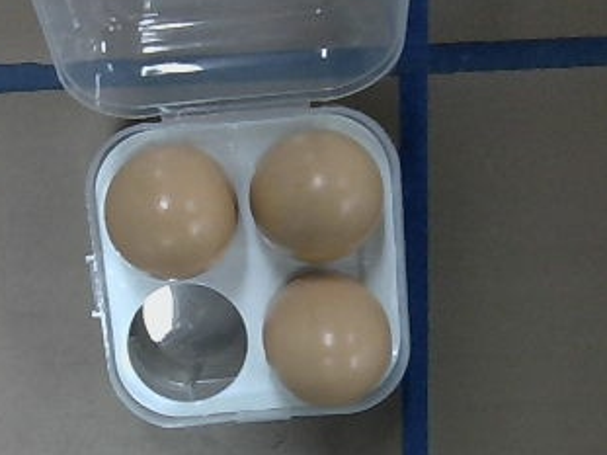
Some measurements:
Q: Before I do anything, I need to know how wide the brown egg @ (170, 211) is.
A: 40 mm
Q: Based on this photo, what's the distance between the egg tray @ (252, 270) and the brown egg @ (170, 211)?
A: 43 mm
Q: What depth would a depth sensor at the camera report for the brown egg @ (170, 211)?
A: 269 mm
